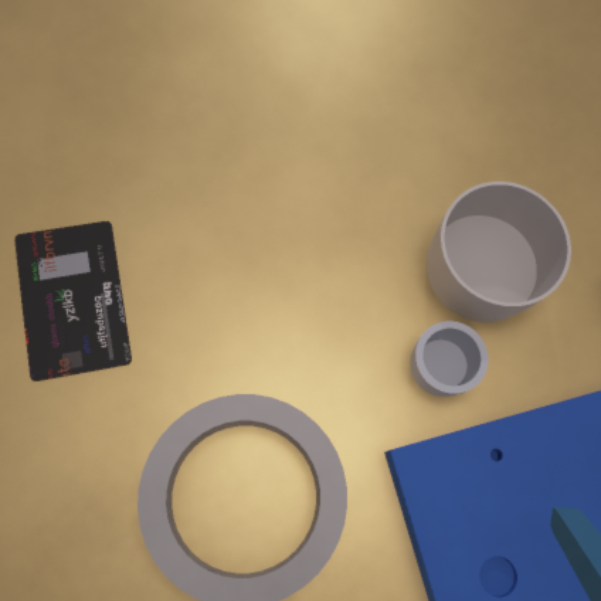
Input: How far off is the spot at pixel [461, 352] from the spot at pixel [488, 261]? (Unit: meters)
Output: ~0.058 m.
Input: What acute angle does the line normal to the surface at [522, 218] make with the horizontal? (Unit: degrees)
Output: ~4 deg.
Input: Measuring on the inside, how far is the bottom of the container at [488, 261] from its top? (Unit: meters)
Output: ~0.035 m.
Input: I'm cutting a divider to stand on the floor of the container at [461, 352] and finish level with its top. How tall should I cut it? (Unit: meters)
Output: ~0.019 m.
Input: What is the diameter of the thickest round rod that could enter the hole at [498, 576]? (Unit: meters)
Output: ~0.020 m.
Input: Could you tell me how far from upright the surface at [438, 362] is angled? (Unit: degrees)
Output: ~90 deg.
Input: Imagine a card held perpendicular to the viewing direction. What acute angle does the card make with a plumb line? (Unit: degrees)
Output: ~72 deg.
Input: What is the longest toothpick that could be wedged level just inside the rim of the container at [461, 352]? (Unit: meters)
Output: ~0.032 m.
